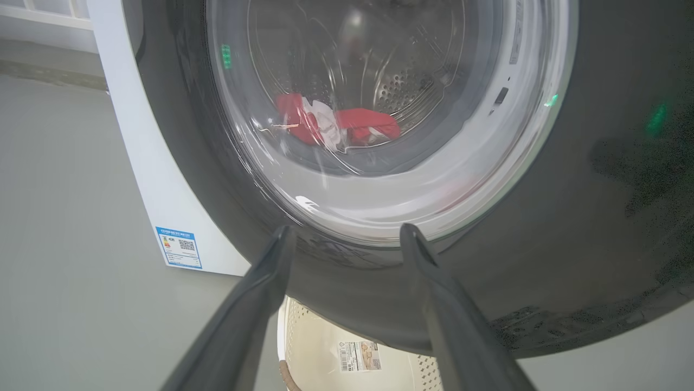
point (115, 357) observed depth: 38.6 cm
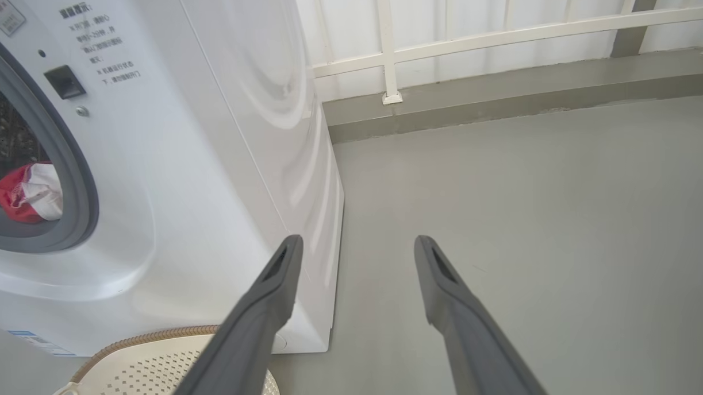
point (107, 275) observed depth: 35.4 cm
